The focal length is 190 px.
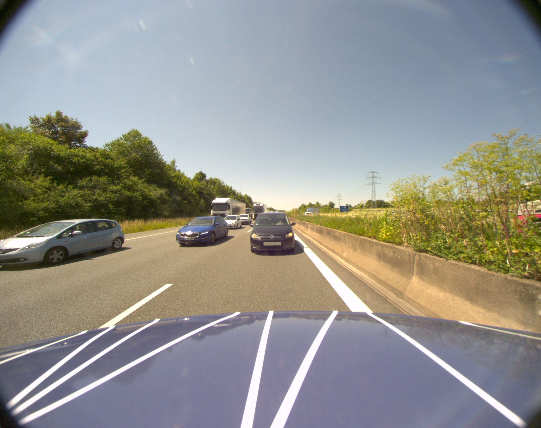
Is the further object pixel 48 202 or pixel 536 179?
pixel 48 202

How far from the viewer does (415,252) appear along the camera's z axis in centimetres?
348

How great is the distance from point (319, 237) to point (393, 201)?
247 inches

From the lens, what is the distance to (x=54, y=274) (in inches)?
226

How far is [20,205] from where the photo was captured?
1293 centimetres

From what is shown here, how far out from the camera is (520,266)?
6.33ft

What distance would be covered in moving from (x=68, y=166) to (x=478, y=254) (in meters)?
28.9

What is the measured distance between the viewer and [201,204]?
4971 cm

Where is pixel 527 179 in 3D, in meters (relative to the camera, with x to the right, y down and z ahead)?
(2.81, -0.40, 2.08)

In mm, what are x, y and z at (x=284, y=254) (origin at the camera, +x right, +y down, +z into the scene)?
(533, 1546, 7640)

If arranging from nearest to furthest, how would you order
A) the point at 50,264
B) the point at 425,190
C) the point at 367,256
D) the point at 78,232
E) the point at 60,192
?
1. the point at 425,190
2. the point at 367,256
3. the point at 50,264
4. the point at 78,232
5. the point at 60,192

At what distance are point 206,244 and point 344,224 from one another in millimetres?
6541

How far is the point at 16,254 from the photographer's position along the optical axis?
581 cm

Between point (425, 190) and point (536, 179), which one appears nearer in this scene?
point (536, 179)

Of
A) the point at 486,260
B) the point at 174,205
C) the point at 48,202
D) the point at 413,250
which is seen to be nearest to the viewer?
the point at 486,260

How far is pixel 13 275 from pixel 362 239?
34.6 feet

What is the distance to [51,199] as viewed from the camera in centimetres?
1500

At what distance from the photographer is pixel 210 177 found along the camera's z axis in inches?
2875

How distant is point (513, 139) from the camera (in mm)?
2580

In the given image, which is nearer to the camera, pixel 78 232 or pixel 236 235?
pixel 78 232

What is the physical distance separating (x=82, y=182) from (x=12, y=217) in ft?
25.5

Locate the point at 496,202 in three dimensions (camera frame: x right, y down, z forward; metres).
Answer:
(2.77, -0.16, 2.34)

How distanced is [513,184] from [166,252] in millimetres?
10189
